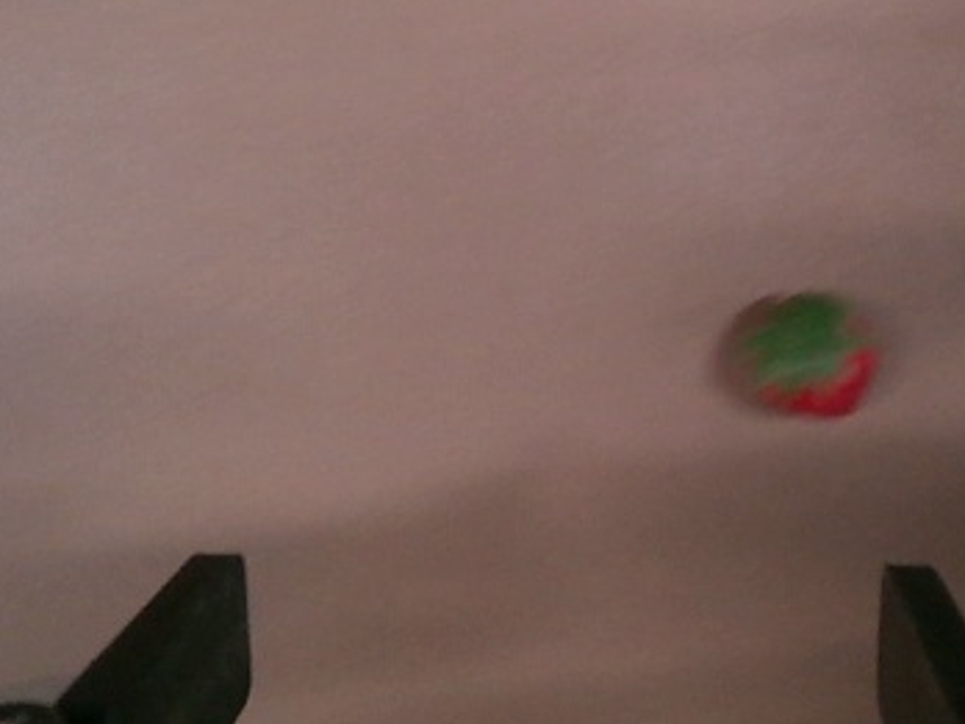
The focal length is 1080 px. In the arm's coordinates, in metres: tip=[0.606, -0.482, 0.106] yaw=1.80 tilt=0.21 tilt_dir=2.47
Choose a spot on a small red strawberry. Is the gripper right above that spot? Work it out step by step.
Small red strawberry: pixel (805, 359)
Spot straight below the gripper: (520, 482)
Error right in the image ≈ 0.071 m
Error up in the image ≈ 0.030 m
Image right, in the arm's axes = (cos(yaw), sin(yaw)) = (cos(1.80), sin(1.80)) = (-0.227, 0.974)
Image up, in the arm's axes = (-sin(yaw), cos(yaw)) = (-0.974, -0.227)
Move = error right × image right + error up × image up = 0.071 × (-0.227, 0.974) + 0.030 × (-0.974, -0.227) = (-0.045, 0.062) m
Goal = tip + move = (0.606, -0.482) + (-0.045, 0.062) = (0.561, -0.420) m
Distance to move = √((-0.045)² + 0.062²) = 0.077 m
Lined up (within 0.02 m)? 0.077 ≥ 0.02, so no
